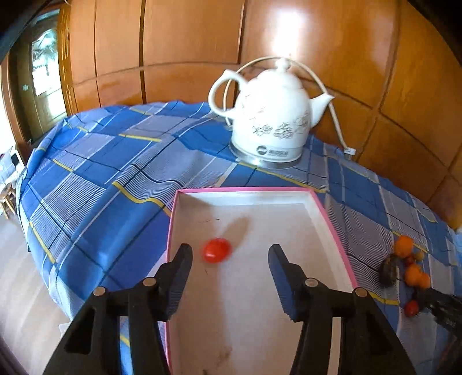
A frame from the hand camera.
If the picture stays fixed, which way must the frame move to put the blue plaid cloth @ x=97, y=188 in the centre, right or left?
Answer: left
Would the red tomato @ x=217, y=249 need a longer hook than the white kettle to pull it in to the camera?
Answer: no
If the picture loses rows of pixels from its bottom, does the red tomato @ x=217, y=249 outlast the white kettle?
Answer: no
